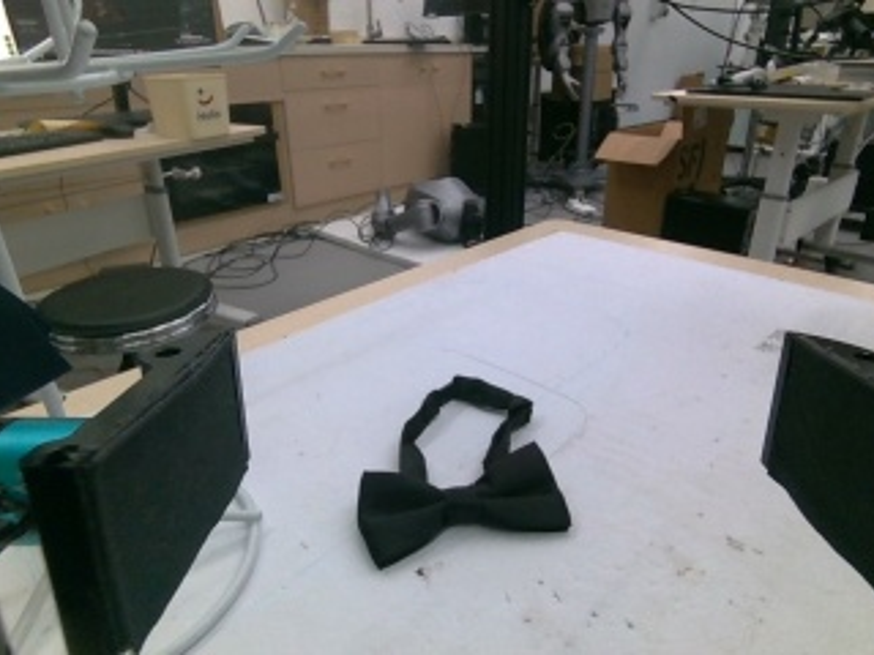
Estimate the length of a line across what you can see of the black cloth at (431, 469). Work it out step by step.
True span ≈ 9.1 cm
Edge pixels: (361, 483), (538, 448)
Apparent span = √((538 - 361)² + (483 - 448)²) = 180 px
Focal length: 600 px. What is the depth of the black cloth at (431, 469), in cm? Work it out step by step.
Distance from the camera = focal length × true span / apparent span = 600 × 9.1 / 180 = 30.3 cm
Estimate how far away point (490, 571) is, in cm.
26.1
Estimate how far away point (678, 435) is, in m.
0.351
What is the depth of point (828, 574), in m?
0.258
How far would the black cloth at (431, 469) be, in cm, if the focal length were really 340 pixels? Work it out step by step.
Distance from the camera = focal length × true span / apparent span = 340 × 9.1 / 180 = 17.2 cm
